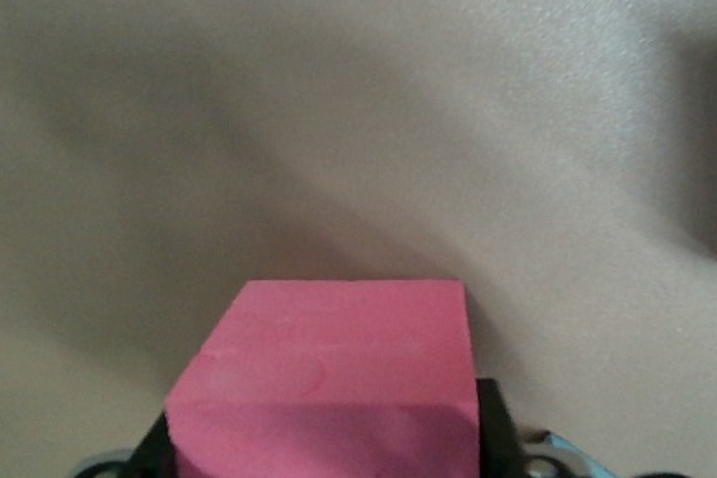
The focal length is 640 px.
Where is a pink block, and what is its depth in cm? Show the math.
Location: (322, 414)
Opposite edges: (168, 421), (477, 421)
Apparent span = 477 - 168 = 309 px
True span ≈ 5.9 cm
Distance = focal length × true span / apparent span = 640 × 5.9 / 309 = 12.2 cm
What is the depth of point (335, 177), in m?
0.17
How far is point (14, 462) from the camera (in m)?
0.20
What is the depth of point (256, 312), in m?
0.15
